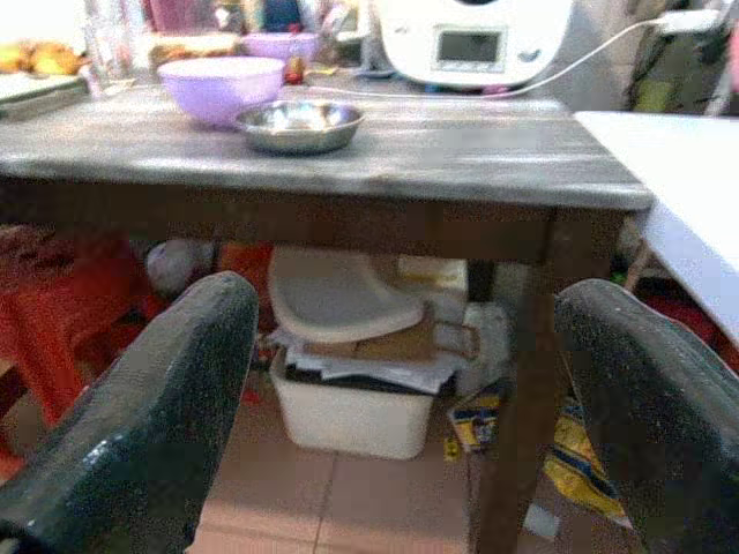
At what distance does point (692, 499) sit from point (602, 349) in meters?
0.03

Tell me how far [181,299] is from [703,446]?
0.08 m

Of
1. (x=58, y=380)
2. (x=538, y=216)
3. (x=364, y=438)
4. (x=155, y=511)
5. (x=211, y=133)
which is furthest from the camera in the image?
(x=364, y=438)

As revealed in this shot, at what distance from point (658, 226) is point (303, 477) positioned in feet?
2.76

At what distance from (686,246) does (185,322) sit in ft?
1.25

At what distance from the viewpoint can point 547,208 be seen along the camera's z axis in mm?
409

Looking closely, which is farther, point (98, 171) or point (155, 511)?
point (98, 171)

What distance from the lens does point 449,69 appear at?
2.484ft

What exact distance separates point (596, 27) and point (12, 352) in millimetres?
1174

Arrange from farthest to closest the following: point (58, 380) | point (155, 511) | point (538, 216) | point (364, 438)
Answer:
1. point (364, 438)
2. point (58, 380)
3. point (538, 216)
4. point (155, 511)

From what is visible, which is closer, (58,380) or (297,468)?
(58,380)

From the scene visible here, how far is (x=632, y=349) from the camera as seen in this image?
74 millimetres

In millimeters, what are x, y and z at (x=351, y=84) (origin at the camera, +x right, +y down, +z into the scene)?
(-30, -309, 784)

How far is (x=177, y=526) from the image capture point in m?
0.07

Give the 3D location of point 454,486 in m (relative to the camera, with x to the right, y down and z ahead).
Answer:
(0.176, 0.449, 0.959)

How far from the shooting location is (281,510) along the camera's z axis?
903 mm

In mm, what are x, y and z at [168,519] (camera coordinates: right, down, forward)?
(-28, 35, 65)

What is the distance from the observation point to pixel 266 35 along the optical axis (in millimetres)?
857

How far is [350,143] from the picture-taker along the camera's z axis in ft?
1.64

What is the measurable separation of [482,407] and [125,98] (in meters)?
0.80

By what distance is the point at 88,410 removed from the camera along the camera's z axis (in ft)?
0.19

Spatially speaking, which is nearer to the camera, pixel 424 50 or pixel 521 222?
pixel 521 222

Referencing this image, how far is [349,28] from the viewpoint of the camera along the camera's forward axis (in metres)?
0.90
